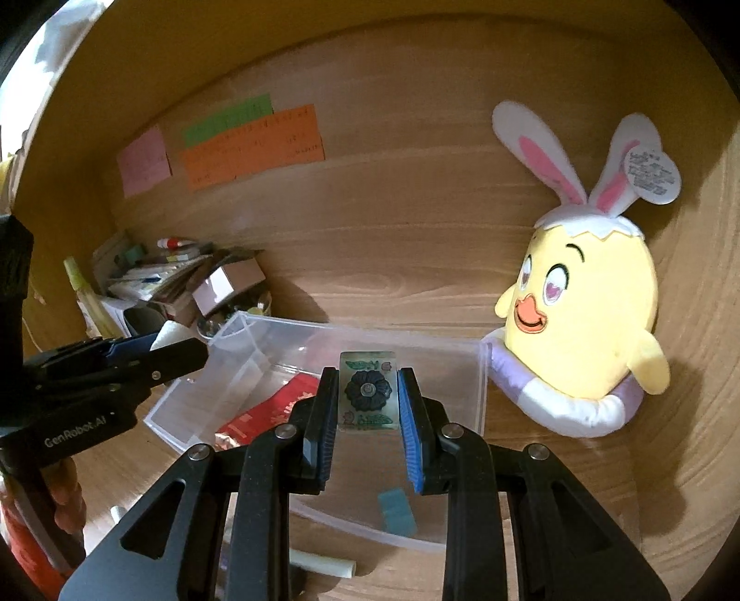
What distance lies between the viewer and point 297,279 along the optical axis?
0.367 m

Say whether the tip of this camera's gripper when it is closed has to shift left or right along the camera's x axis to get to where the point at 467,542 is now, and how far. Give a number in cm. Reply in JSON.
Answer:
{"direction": "right", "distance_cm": 1.9}

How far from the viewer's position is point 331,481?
210 millimetres

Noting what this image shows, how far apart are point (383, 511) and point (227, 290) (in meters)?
0.277

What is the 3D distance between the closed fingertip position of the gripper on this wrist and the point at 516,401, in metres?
0.117

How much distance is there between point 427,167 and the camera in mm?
249

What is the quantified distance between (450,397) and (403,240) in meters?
0.170

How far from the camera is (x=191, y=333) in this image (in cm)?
15.1

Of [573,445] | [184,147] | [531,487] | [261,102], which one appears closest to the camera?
[531,487]

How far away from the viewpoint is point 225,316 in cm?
32.8

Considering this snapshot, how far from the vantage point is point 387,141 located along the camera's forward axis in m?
0.242

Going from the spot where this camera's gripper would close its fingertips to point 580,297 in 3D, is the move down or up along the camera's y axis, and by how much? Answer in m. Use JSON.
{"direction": "up", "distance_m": 0.043}

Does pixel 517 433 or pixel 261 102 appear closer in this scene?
pixel 517 433

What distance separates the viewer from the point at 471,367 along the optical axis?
23.2 centimetres

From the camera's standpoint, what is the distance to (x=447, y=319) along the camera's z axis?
0.345 metres

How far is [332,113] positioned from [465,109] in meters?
0.129

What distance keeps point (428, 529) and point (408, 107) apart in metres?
0.356

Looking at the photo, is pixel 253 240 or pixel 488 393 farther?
pixel 253 240

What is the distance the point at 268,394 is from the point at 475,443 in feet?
0.888

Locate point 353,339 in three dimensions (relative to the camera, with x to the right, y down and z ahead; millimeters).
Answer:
(-10, 28, 256)

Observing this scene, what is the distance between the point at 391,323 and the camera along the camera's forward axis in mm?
370

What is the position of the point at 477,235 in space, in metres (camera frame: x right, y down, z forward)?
(0.117, -0.075, 0.275)

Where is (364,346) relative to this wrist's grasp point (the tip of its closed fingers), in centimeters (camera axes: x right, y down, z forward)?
(-0.1, -0.2, 12.7)

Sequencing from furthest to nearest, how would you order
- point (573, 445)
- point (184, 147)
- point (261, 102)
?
1. point (184, 147)
2. point (261, 102)
3. point (573, 445)

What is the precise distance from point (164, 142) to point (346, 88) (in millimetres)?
274

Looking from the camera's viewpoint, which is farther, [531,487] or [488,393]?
[488,393]

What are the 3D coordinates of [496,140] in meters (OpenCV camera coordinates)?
(0.123, -0.156, 0.213)
